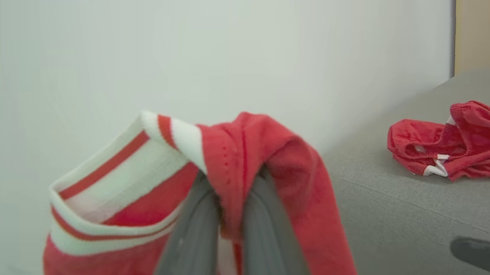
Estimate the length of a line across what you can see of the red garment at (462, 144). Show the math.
Physical size ≈ 12.3 cm
Edge pixels: (461, 103), (463, 176)
Apparent size = √((463 − 461)² + (176 − 103)²) = 73 px
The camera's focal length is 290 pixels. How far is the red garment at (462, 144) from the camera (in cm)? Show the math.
Distance from the camera = focal length × physical size ÷ apparent size = 290 × 12.3 ÷ 73 = 48.9 cm
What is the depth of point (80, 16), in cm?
45.0
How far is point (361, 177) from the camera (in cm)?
59.3
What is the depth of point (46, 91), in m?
0.436
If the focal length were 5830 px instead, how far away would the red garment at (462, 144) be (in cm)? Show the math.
Distance from the camera = focal length × physical size ÷ apparent size = 5830 × 12.3 ÷ 73 = 982.3 cm
